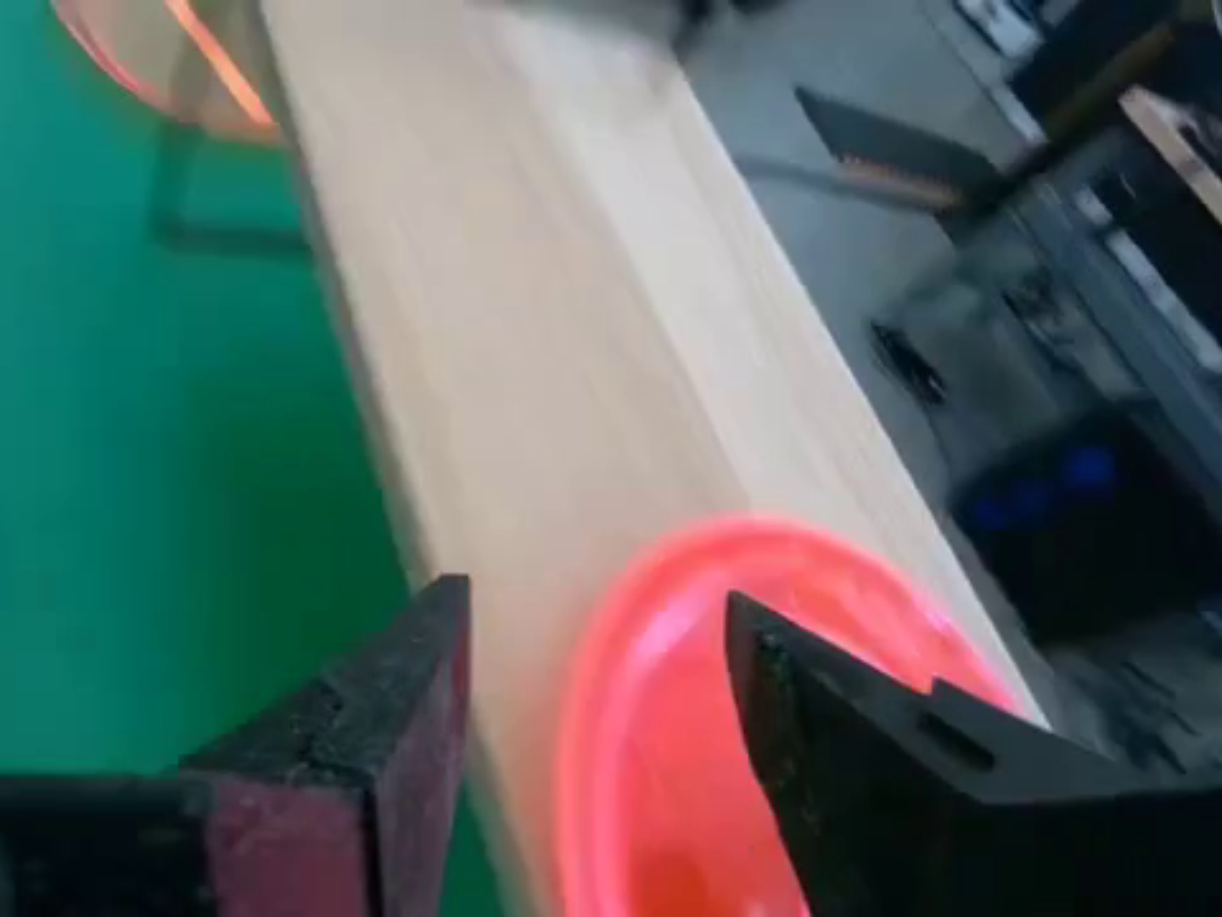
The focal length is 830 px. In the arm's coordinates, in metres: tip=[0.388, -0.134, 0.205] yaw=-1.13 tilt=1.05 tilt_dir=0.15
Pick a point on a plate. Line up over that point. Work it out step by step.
Plate: at (696, 676)
Spot straight below the gripper: (245, 855)
Gap right in the picture ≈ 0.061 m
Gap up in the picture ≈ 0.017 m
Picture right, in the arm's axes = (cos(yaw), sin(yaw)) = (cos(-1.13), sin(-1.13)) = (0.427, -0.904)
Picture up, in the arm's axes = (-sin(yaw), cos(yaw)) = (0.904, 0.427)
Move = gap right × picture right + gap up × picture up = 0.061 × (0.427, -0.904) + 0.017 × (0.904, 0.427) = (0.041, -0.048) m
Goal = tip + move = (0.388, -0.134) + (0.041, -0.048) = (0.429, -0.182) m
Distance to move = √(0.041² + (-0.048)²) = 0.063 m
Lined up before the move (within 0.02 m)? 0.063 ≥ 0.02, so no
